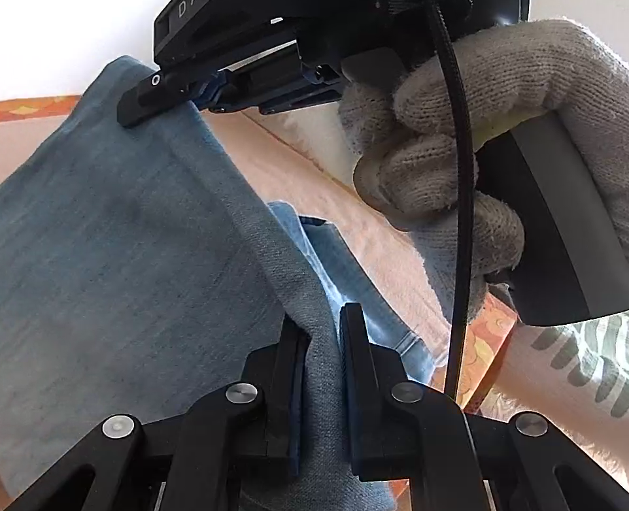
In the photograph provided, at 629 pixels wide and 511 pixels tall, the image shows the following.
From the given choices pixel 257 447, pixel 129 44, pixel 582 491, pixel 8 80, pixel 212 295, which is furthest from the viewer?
pixel 129 44

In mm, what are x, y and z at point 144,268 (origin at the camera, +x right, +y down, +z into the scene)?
(-62, 6, 138)

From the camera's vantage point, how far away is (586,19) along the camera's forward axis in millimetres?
835

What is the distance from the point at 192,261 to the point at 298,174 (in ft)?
1.370

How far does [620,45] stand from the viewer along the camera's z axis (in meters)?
0.809

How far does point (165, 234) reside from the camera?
13.9cm

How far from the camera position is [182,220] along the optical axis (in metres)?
0.137

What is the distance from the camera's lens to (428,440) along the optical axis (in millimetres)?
64

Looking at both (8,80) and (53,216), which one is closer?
(53,216)

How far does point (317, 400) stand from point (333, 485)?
0.074 feet

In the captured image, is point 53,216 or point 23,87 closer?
point 53,216

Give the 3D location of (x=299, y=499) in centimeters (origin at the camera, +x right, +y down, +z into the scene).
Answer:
(-0.4, 5.9, 8.4)

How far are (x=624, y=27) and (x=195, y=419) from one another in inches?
53.32

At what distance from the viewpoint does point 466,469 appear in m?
0.057

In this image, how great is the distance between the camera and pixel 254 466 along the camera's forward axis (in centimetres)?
6.8

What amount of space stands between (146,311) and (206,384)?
0.034 metres

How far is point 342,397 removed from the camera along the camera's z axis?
94mm

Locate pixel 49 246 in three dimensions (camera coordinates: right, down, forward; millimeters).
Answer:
(-113, -1, 145)

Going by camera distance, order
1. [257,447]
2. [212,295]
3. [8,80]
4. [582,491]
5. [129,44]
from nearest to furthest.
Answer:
1. [582,491]
2. [257,447]
3. [212,295]
4. [8,80]
5. [129,44]

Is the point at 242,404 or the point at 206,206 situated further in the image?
the point at 206,206

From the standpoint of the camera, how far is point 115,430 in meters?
0.065

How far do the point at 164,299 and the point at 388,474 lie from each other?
0.098m

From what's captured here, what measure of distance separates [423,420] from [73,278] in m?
0.138
